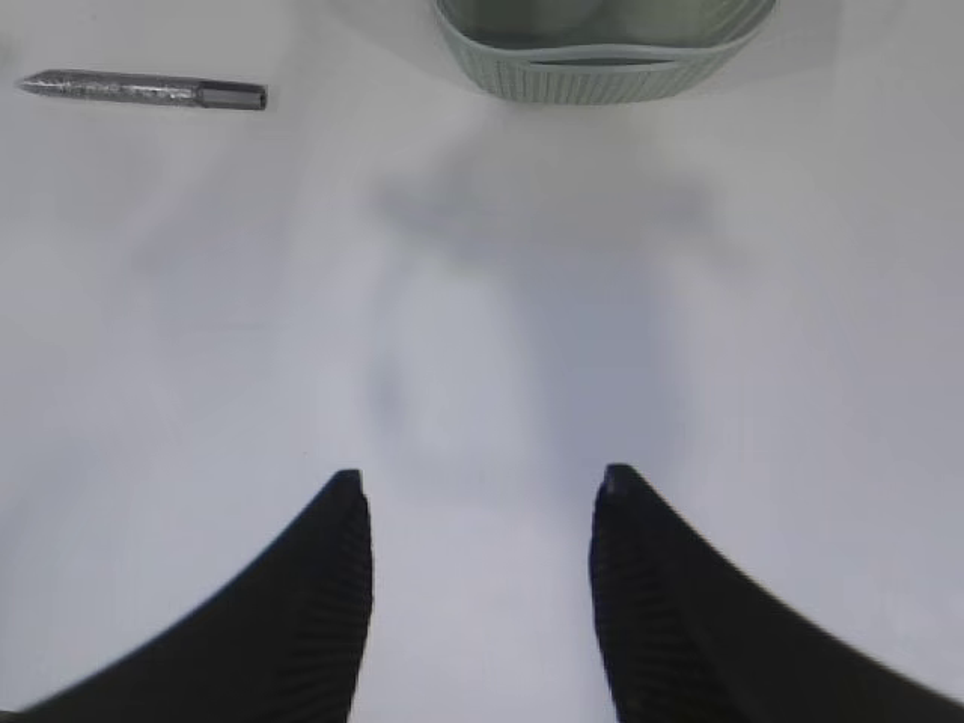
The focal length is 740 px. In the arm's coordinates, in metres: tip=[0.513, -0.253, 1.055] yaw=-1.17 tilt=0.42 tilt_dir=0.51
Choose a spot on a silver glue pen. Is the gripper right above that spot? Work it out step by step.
Silver glue pen: at (57, 83)
Spot straight below the gripper: (491, 373)
Gap right in the image ≈ -0.229 m
Gap up in the image ≈ 0.155 m
Image right, in the arm's axes = (cos(yaw), sin(yaw)) = (cos(-1.17), sin(-1.17)) = (0.390, -0.921)
Image up, in the arm's axes = (-sin(yaw), cos(yaw)) = (0.921, 0.390)
Move = gap right × image right + gap up × image up = -0.229 × (0.390, -0.921) + 0.155 × (0.921, 0.390) = (0.053, 0.271) m
New position = tip + move = (0.513, -0.253) + (0.053, 0.271) = (0.566, 0.018) m
Length of the move = √(0.053² + 0.271²) = 0.276 m
Lined up (within 0.02 m)? 0.276 ≥ 0.02, so no
